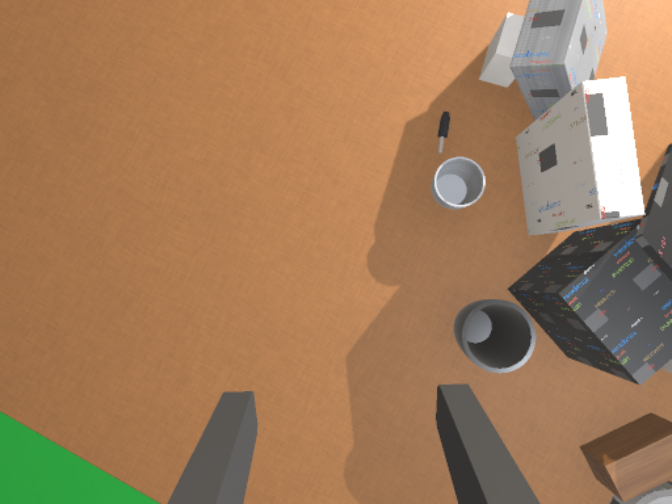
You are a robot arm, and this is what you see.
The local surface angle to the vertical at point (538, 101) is 0 deg.
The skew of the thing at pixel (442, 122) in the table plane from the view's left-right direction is 81 deg.
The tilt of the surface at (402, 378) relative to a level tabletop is 0 deg.
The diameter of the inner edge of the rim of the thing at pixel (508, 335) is 5.5 cm.
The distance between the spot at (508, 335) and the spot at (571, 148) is 17.8 cm.
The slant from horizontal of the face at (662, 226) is 40 deg.
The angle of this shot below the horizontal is 86 deg.
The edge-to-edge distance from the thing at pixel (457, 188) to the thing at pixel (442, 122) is 2.1 cm.
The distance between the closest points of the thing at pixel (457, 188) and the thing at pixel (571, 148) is 5.2 cm.
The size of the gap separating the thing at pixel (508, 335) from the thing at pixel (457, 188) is 8.8 cm.
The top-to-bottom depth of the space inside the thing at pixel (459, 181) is 3.9 cm.
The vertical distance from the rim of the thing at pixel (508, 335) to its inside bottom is 7.3 cm.
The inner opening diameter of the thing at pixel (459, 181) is 4.4 cm.
